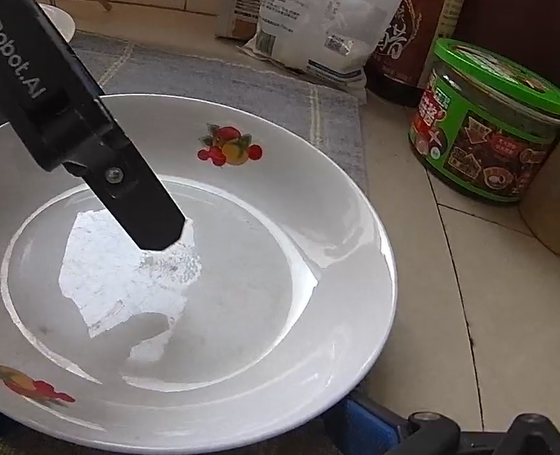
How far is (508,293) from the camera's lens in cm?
24.2

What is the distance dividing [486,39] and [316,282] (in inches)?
11.29

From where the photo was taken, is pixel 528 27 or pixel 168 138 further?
pixel 528 27

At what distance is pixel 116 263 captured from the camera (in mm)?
166

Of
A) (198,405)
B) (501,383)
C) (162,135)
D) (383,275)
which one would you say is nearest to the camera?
(198,405)

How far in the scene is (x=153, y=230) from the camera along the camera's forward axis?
144 mm

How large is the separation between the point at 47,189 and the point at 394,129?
25.3 centimetres

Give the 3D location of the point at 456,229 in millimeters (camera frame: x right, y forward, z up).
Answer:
(104, 271, 1)

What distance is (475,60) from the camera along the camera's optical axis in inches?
11.07

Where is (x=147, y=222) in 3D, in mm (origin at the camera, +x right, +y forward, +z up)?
(-39, 141, 2)

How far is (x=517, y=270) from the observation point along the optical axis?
0.854 feet

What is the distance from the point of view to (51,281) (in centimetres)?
15.2

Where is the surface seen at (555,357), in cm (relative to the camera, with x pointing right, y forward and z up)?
(14.7, 21.7, -6.1)

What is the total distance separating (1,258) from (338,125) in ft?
0.760

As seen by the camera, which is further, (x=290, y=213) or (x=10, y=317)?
(x=290, y=213)

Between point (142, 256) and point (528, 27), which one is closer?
point (142, 256)

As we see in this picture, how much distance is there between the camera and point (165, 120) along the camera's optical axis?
0.226 meters

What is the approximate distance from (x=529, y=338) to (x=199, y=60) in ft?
0.953

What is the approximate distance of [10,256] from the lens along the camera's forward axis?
0.502 ft

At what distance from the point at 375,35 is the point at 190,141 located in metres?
0.192

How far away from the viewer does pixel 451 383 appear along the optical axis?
18.7 centimetres

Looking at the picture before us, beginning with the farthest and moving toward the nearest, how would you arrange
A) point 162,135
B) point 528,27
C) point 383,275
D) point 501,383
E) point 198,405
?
point 528,27
point 162,135
point 501,383
point 383,275
point 198,405

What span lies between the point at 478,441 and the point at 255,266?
11.0 cm
